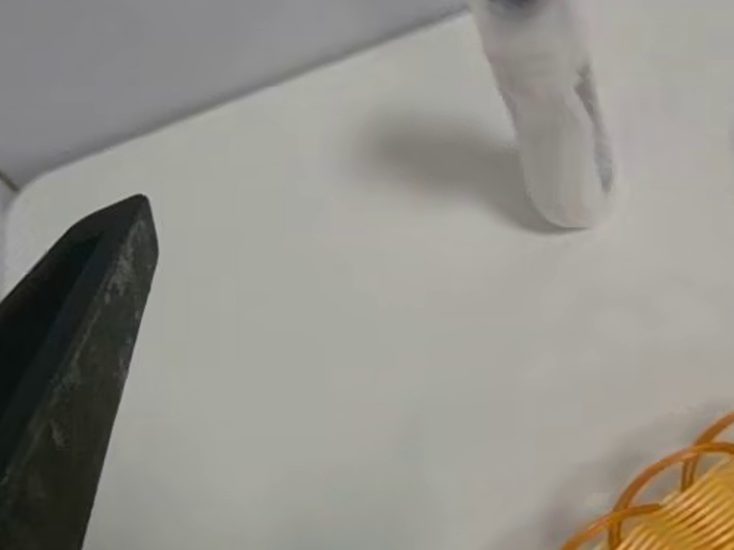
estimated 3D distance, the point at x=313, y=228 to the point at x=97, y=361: 15.3 inches.
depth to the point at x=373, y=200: 19.3 inches.
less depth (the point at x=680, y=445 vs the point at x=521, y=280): The point at x=680, y=445.
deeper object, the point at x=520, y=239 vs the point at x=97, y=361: The point at x=520, y=239.
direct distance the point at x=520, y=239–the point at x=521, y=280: 0.9 inches.
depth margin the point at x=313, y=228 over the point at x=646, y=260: 2.8 inches.
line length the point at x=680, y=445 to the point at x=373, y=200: 7.8 inches.
